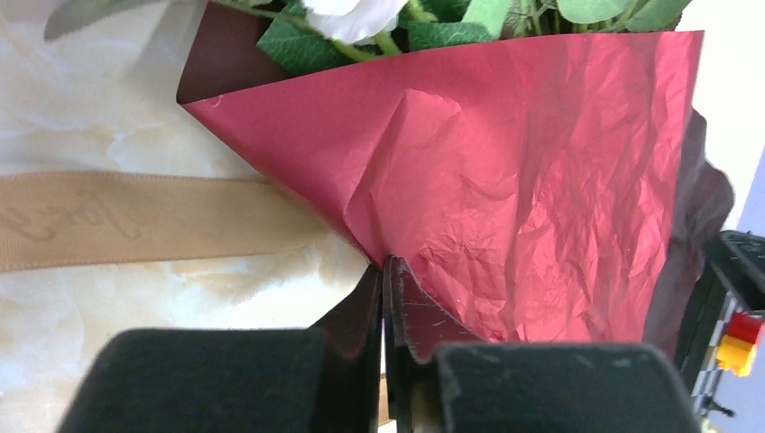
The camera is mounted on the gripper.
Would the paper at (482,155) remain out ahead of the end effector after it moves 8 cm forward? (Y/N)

N

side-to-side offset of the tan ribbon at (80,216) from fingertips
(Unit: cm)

left by 8.5 cm

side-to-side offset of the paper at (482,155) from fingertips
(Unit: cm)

right by 3.8 cm

